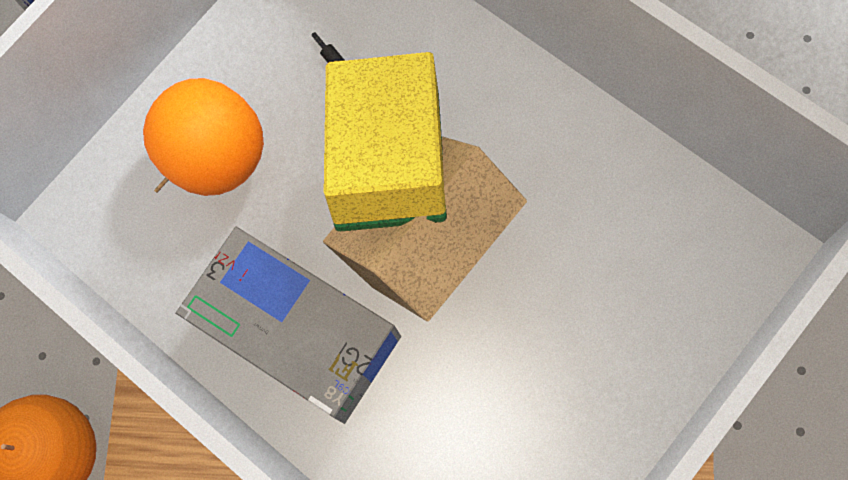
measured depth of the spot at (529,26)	0.621m
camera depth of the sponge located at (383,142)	0.525m
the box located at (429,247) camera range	0.537m
